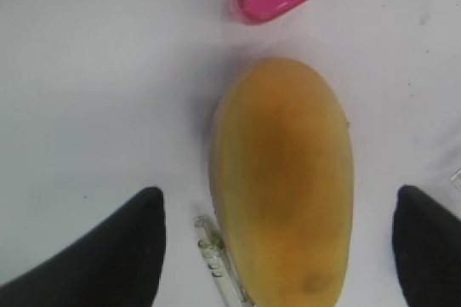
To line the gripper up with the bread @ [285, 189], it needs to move 0.002 m right.
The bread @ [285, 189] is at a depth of 0.153 m.
